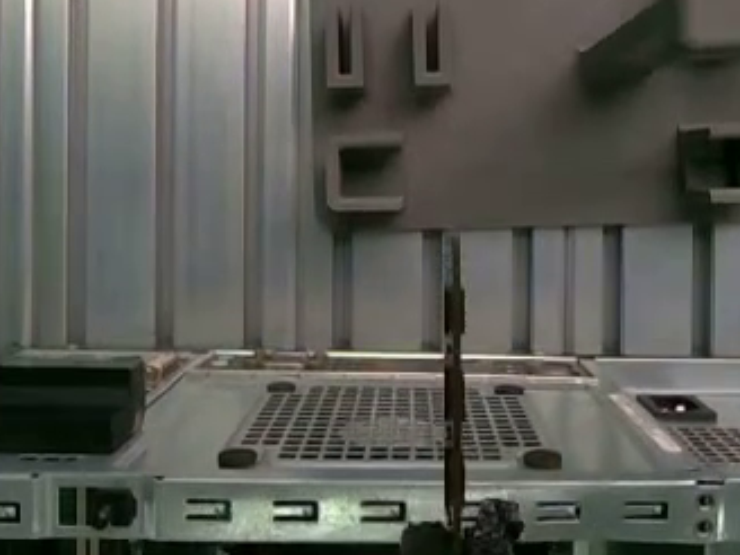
pixel (425, 170) range from camera (inches)	15.2
pixel (569, 179) / pixel (619, 504) distance (inches)	7.3
pixel (161, 276)/pixel (619, 504) farther from lens	pixel (161, 276)
